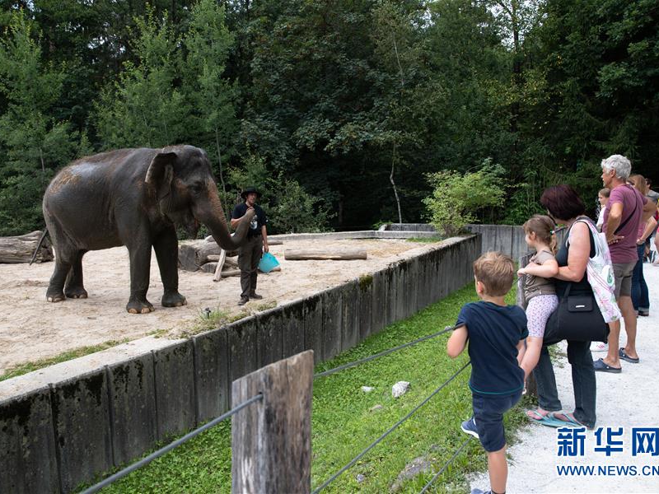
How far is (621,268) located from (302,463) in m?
4.13

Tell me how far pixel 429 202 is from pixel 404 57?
27.0 ft

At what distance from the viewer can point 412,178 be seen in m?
22.8

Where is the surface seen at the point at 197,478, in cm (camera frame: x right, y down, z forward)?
(-104, 182, 415)

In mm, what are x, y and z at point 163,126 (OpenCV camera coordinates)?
(-6349, -4614, 20205)

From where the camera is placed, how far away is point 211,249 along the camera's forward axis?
9.78 m

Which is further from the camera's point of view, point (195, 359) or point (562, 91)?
point (562, 91)

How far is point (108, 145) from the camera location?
818 inches

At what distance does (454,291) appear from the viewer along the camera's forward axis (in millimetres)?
11399

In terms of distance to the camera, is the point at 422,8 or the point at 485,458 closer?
the point at 485,458

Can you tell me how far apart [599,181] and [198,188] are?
1572 centimetres

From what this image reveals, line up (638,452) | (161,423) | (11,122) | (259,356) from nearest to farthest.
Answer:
(638,452) < (161,423) < (259,356) < (11,122)

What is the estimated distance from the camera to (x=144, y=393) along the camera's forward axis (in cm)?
423

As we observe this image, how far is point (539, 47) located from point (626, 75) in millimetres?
5438

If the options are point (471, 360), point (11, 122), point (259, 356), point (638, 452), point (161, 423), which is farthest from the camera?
point (11, 122)

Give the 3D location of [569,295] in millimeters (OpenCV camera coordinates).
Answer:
(1566, 320, 3526)

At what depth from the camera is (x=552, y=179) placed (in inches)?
748

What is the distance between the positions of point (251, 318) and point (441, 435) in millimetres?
2332

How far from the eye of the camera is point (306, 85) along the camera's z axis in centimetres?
2061

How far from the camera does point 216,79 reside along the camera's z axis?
20.5 meters

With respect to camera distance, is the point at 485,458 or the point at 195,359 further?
the point at 195,359

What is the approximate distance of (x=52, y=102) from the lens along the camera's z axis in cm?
2050

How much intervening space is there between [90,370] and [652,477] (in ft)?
12.2
